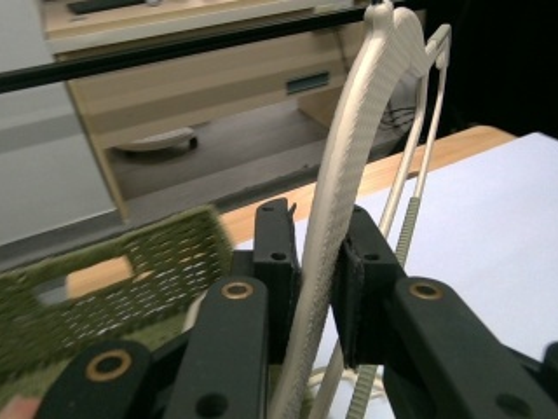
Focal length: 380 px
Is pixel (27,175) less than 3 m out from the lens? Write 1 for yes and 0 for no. 1
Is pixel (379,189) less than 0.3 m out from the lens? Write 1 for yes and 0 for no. 0
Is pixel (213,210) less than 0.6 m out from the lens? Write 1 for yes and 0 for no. 1
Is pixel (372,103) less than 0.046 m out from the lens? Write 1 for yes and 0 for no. 0
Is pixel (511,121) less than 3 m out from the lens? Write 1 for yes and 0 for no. 1
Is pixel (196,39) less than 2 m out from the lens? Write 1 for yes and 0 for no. 1
